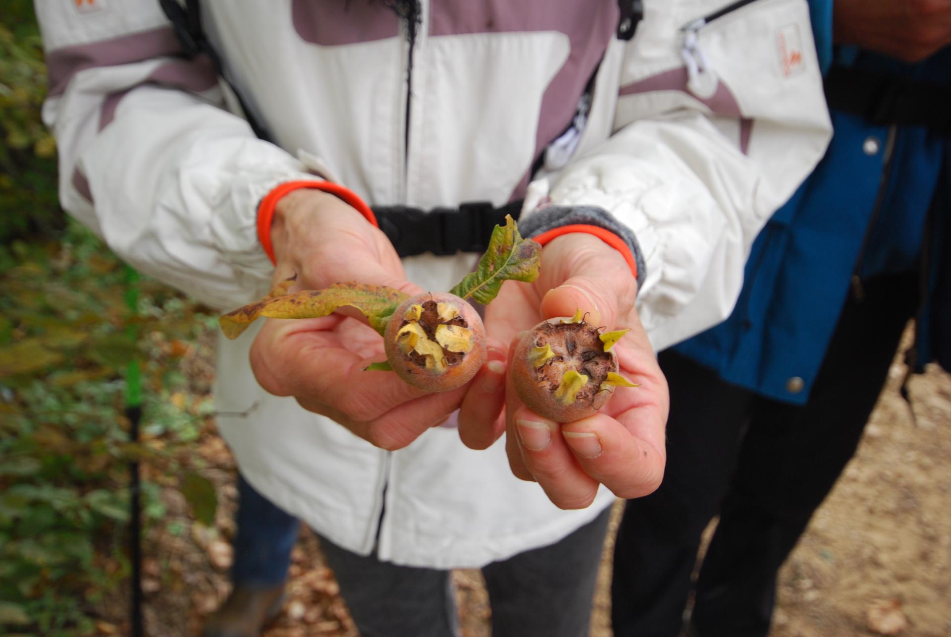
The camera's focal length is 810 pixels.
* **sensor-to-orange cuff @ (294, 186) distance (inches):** 18.2
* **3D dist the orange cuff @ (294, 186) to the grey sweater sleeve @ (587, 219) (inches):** 6.7
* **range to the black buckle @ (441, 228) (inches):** 20.5
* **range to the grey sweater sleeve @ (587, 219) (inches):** 18.1
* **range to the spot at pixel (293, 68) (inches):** 19.4
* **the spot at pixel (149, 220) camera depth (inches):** 19.4
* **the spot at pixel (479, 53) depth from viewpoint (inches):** 19.5
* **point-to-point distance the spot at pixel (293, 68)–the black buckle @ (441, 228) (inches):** 5.2
